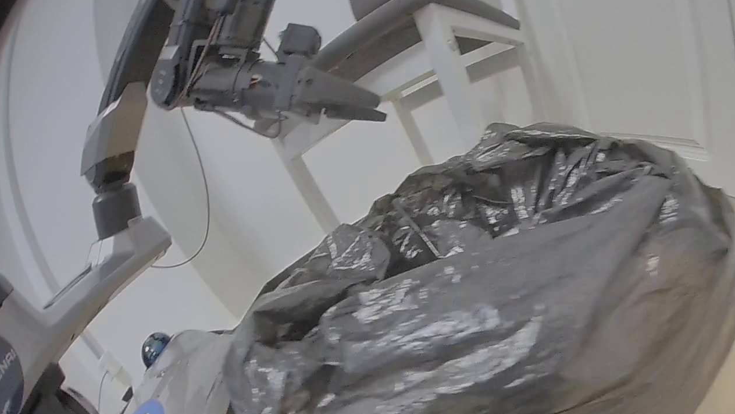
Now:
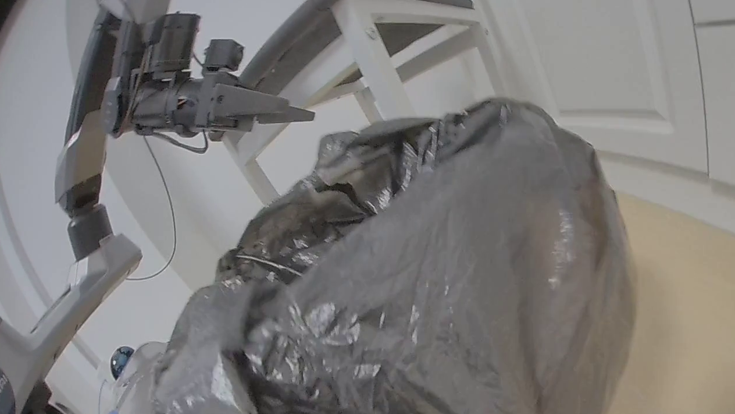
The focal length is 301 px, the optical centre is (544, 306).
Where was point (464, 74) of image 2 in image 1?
[495, 92]
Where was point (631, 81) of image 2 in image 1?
[673, 112]
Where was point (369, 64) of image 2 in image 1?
[448, 74]
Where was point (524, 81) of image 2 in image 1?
[561, 103]
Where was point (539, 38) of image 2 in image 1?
[583, 64]
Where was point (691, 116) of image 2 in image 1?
[728, 147]
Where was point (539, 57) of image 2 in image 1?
[581, 82]
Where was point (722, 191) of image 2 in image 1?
out of view
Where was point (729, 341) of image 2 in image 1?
out of view
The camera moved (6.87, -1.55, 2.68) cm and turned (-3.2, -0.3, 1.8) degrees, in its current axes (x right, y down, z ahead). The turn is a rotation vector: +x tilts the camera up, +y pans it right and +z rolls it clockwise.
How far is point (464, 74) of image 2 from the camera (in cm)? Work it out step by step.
In image 1: (495, 92)
Lens distortion: too large to triangulate
Depth ≈ 76.6 cm
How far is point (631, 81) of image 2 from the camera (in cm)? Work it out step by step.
In image 1: (673, 112)
Lens distortion: too large to triangulate
Depth ≈ 34.0 cm
